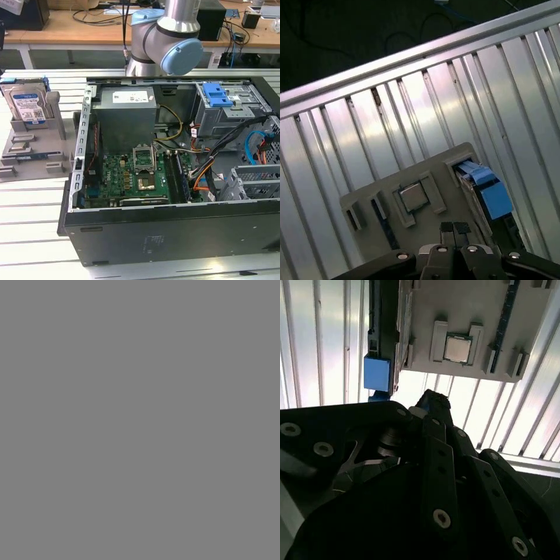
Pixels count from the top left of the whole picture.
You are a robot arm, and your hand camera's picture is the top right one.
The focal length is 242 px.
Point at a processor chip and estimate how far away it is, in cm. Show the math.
Pixel: (414, 196)
Edges: (408, 186), (419, 208)
Size in pixels = sqrt((419 - 408)^2 + (208 - 186)^2) = 25 px
Real size ≈ 3.4 cm
Distance from the camera = focal length * real size / size in pixels = 242 * 3.4 / 25 = 32.9 cm
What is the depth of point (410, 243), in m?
0.34
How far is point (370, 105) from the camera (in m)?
0.36
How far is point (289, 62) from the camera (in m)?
1.19
